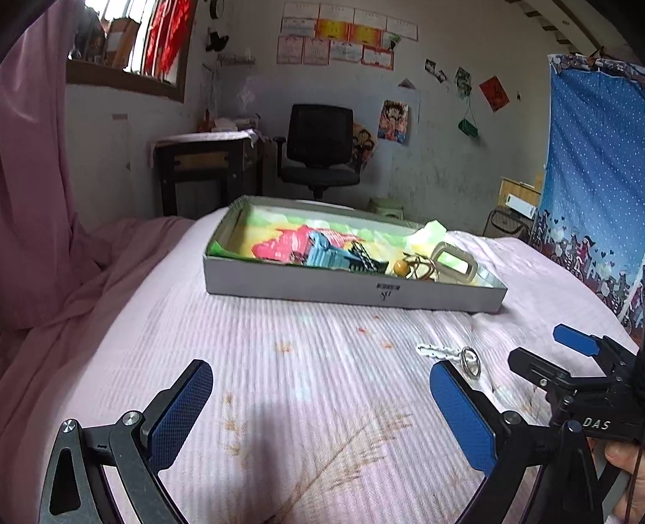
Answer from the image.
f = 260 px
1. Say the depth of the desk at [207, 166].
91.9 centimeters
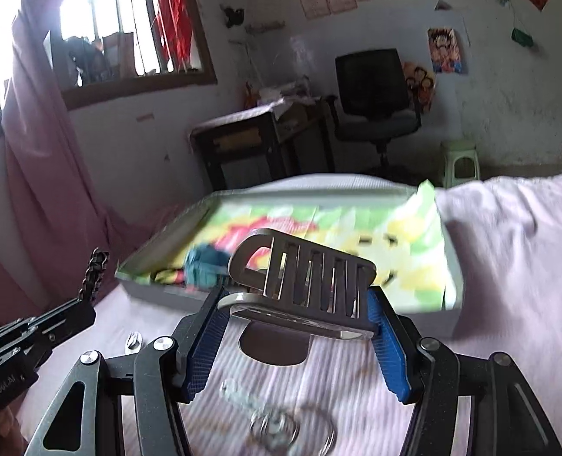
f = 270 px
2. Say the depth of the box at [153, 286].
24.0 centimeters
